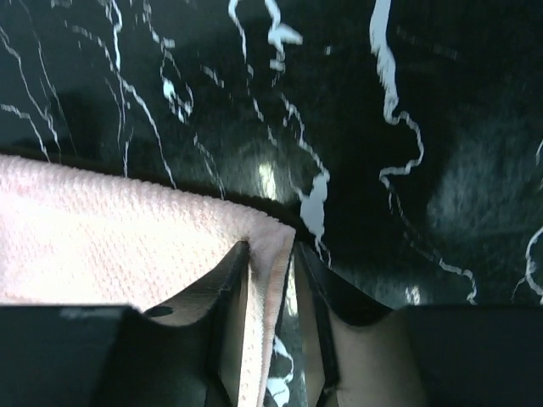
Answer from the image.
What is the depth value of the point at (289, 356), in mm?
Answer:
173
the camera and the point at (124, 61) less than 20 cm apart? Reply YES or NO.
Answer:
YES
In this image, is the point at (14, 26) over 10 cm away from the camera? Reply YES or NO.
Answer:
YES
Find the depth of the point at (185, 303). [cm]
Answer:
8.1
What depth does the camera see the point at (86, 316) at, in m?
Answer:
0.034
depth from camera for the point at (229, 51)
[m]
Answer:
0.136
